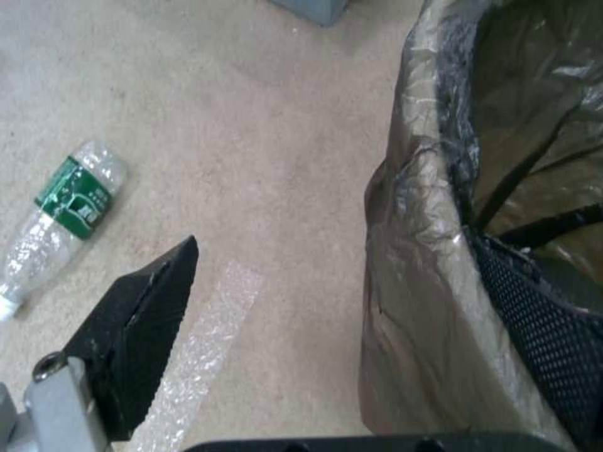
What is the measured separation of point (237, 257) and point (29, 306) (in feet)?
0.846

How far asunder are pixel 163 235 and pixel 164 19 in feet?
1.030

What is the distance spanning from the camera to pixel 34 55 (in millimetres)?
511

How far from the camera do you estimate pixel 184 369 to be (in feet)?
1.130

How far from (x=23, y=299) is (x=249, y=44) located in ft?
1.359

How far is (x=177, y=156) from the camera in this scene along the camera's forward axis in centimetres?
44.1

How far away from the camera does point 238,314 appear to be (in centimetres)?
36.3

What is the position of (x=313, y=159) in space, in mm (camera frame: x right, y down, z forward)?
(18, -73, 435)

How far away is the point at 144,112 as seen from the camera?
1.539ft

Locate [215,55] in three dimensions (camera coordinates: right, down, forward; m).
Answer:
(-0.140, -0.214, 0.505)

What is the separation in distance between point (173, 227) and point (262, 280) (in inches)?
5.22

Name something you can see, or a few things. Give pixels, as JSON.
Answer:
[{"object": "clear bottle", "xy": [59, 213]}]

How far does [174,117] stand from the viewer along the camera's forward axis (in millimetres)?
464

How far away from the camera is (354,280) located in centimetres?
37.7

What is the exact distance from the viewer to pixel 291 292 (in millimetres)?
372

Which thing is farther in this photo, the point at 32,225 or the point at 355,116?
the point at 355,116
